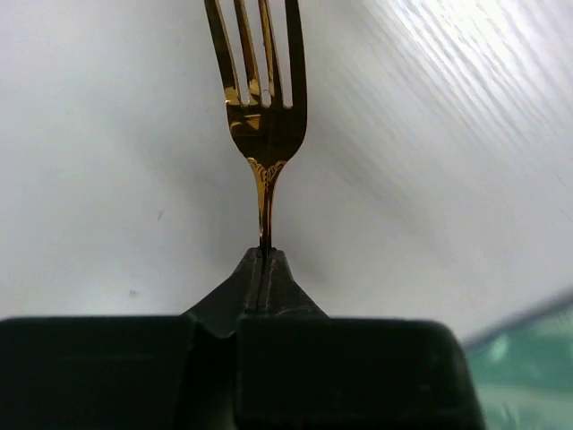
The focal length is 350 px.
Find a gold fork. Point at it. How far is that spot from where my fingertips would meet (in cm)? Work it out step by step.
Where the fingertips would meet: pixel (267, 258), depth ~ 14.9 cm
Gold fork: pixel (267, 133), depth ~ 12.0 cm
Ahead = object depth - fingertip depth = 12.0 - 14.9 = -2.9 cm
Right of the fingertips ~ 0.1 cm
Down from the fingertips ~ -4.5 cm
Total distance = sqrt(ahead**2 + right**2 + down**2) = sqrt((-2.9)**2 + 0.1**2 + (-4.5)**2) = 5.4 cm
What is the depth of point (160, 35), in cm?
14.0
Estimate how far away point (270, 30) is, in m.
0.12
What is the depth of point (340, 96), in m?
0.14
